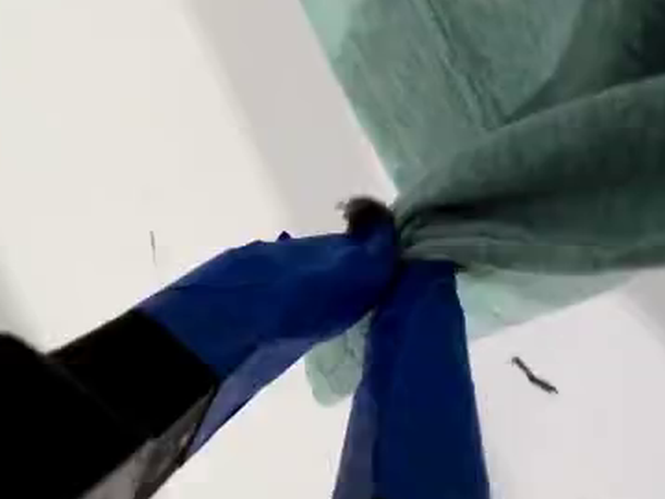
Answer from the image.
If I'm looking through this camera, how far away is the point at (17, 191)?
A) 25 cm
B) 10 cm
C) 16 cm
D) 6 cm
A) 25 cm

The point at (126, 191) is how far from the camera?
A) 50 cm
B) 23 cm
B) 23 cm

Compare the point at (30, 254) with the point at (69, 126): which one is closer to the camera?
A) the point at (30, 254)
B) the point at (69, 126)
B) the point at (69, 126)

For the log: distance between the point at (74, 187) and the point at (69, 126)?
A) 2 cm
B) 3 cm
A) 2 cm

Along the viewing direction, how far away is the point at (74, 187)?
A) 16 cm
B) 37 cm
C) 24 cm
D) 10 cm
C) 24 cm

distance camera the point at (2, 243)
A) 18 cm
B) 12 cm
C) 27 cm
C) 27 cm

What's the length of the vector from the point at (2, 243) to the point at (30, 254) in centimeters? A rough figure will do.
1 cm

